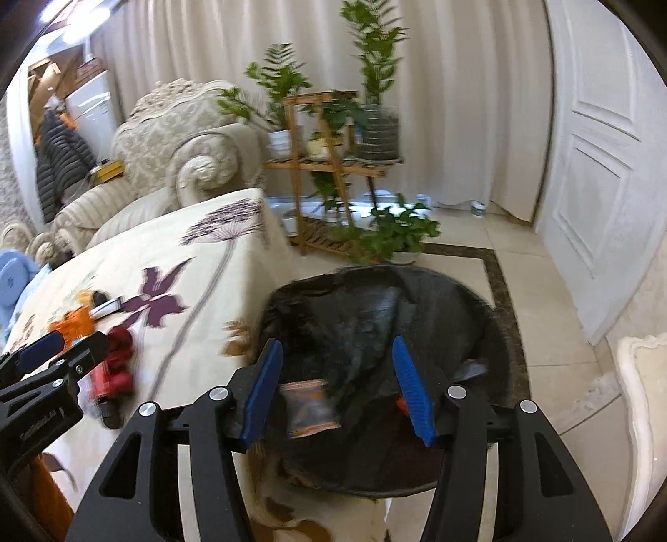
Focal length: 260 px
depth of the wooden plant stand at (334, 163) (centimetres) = 85.5
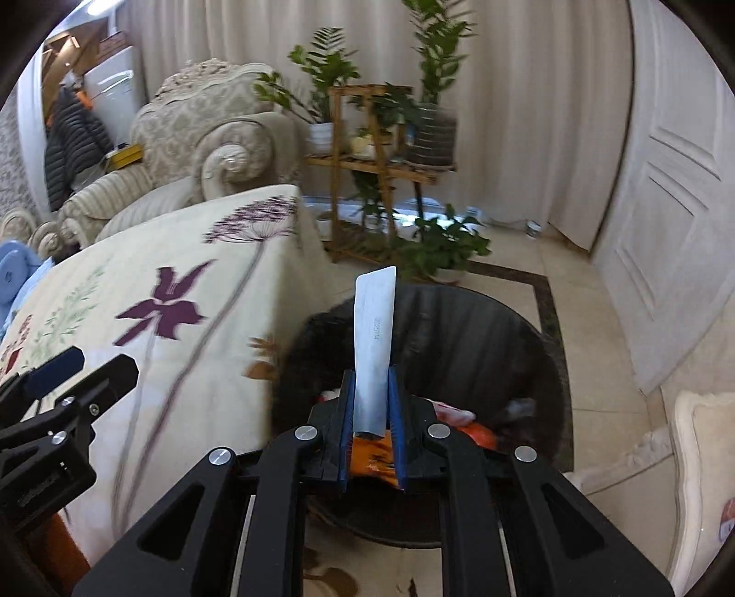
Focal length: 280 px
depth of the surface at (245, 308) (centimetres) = 19.8
